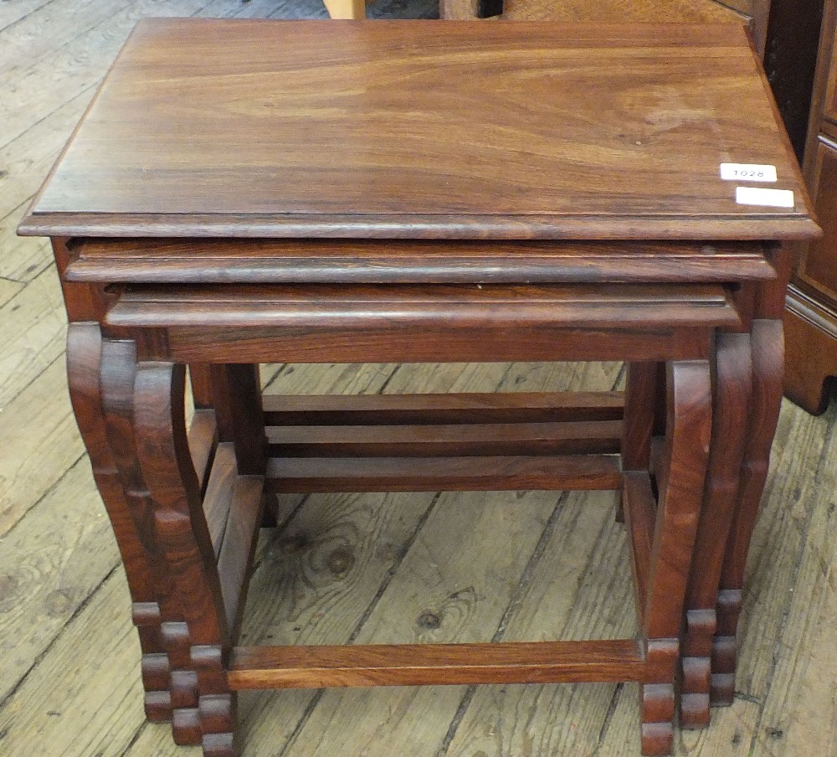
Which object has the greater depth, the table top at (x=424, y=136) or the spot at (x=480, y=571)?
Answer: the spot at (x=480, y=571)
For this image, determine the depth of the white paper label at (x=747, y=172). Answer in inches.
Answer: ~48.5 inches
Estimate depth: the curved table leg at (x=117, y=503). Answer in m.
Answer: ~1.347 meters
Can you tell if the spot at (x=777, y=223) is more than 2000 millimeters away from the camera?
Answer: no
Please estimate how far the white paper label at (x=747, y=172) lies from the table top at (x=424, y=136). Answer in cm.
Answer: ~23.7 centimeters
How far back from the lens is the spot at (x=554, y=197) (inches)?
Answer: ~47.7 inches
